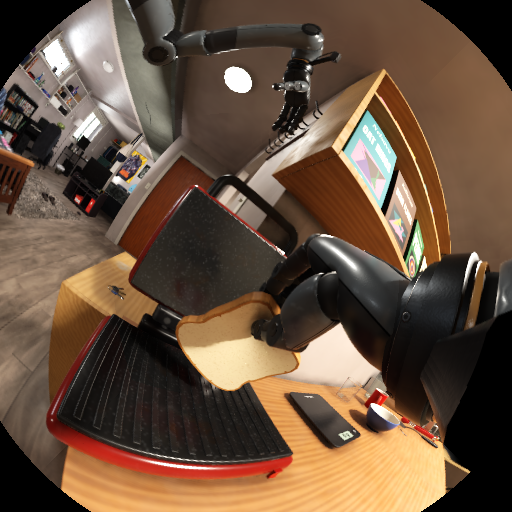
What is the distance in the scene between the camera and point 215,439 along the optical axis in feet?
0.408

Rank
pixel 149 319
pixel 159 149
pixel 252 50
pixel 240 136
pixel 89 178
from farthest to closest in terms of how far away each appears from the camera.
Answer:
1. pixel 159 149
2. pixel 89 178
3. pixel 240 136
4. pixel 252 50
5. pixel 149 319

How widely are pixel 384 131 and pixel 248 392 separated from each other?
0.714m

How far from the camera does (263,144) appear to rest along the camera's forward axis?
78.29 inches

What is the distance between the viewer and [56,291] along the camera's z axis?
769 mm

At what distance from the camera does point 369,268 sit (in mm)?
66

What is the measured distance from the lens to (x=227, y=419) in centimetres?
16.9

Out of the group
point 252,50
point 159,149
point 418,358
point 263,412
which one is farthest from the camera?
point 159,149

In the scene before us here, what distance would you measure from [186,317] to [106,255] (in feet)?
9.024

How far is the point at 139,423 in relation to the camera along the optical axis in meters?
0.092

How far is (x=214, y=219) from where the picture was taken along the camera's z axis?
317 millimetres

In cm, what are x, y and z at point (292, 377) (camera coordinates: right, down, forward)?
(12.9, 42.9, 54.1)

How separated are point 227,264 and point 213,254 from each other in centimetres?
3.2

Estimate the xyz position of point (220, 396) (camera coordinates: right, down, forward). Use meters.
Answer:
(-0.052, 0.207, 0.212)

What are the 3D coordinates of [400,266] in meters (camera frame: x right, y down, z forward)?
(0.362, 0.026, 0.360)

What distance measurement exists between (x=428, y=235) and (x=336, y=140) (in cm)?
69.7

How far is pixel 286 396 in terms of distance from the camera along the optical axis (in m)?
0.400

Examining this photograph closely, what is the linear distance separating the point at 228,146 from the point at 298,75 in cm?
257.5

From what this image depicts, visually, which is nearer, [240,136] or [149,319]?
[149,319]

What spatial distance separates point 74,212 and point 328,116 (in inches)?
154.06

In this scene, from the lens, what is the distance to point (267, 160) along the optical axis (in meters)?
1.012

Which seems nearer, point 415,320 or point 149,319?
point 415,320

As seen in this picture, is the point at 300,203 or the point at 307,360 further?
the point at 307,360
